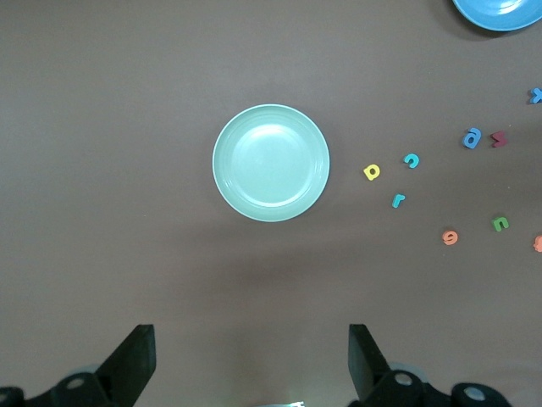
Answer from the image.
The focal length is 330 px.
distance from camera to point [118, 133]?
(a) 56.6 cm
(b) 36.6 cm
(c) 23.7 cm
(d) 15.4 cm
a
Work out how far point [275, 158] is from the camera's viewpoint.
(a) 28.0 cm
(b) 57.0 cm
b
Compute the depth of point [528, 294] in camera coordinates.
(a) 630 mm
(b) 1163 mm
a
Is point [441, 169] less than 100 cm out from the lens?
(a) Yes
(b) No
a
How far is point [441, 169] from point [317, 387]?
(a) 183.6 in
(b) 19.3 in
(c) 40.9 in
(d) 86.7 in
b
